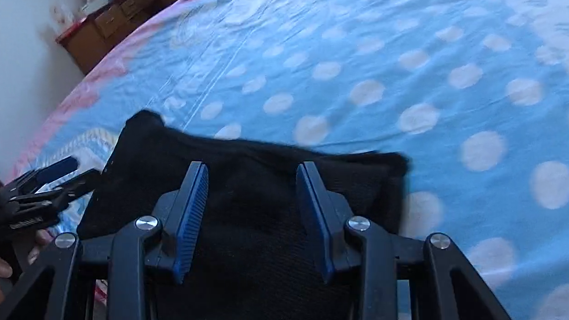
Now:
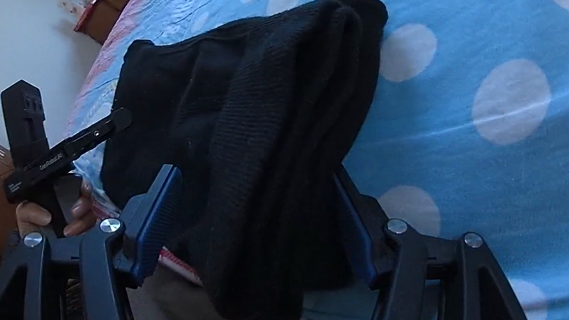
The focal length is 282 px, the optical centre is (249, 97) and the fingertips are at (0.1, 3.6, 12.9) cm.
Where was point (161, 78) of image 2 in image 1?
[177, 169]
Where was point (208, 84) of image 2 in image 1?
[250, 205]
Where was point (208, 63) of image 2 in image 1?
[253, 186]
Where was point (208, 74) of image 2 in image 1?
[252, 196]
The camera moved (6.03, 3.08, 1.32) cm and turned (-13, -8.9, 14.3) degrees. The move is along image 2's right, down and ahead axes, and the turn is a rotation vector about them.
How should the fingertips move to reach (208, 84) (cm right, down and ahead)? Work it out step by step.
Same point in image 1: (250, 205)
Lens distortion: small
Corrected for the turn = (250, 205) rotated by (13, 8.9, -14.3) degrees = (311, 129)
Parallax in x = 311 - 208 = 103 px
Pixels from centre = 311 - 249 = 62 px
Depth = (focal length × move right - pixels from centre × move ahead) / parallax = (282 × 6.03 - 62 × 1.32) / 103 = (1700.46 - 81.84) / 103 = 1618.62 / 103 = 15.7 cm
Right of the camera = (x - centre x) × depth / focal length = (208 - 249) × 15.7 / 282 = -2.3 cm
Down from the camera = (y - centre y) × depth / focal length = (84 - 97) × 15.7 / 282 = -0.7 cm
Offset = (right, down, depth) - fingertips = (-2.3, -0.7, 15.7) - (0.1, 3.6, 12.9) = (-2.4, -4.3, 2.8) cm
Between the fingers? no
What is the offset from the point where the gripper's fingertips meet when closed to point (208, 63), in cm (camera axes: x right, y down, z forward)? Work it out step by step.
Same point in image 1: (253, 186)
Lens distortion: small
Corrected for the turn = (253, 186) rotated by (13, 8.9, -14.3) degrees = (310, 112)
Parallax in x = 310 - 208 = 102 px
Pixels from centre = 310 - 249 = 61 px
Depth = (focal length × move right - pixels from centre × move ahead) / parallax = (282 × 6.03 - 61 × 1.32) / 102 = (1700.46 - 80.52) / 102 = 1619.94 / 102 = 15.9 cm
Right of the camera = (x - centre x) × depth / focal length = (208 - 249) × 15.9 / 282 = -2.3 cm
Down from the camera = (y - centre y) × depth / focal length = (63 - 97) × 15.9 / 282 = -1.9 cm
Offset = (right, down, depth) - fingertips = (-2.3, -1.9, 15.9) - (0.1, 3.6, 12.9) = (-2.4, -5.5, 3.0) cm
Between the fingers? no
